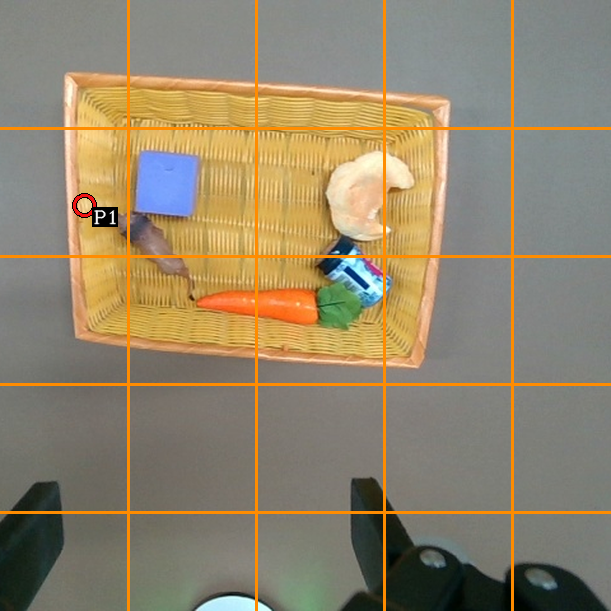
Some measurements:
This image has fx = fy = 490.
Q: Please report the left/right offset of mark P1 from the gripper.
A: 15.4 cm left
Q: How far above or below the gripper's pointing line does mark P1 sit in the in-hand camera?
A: 12.6 cm up
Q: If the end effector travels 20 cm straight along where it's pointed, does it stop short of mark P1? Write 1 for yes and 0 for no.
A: 1
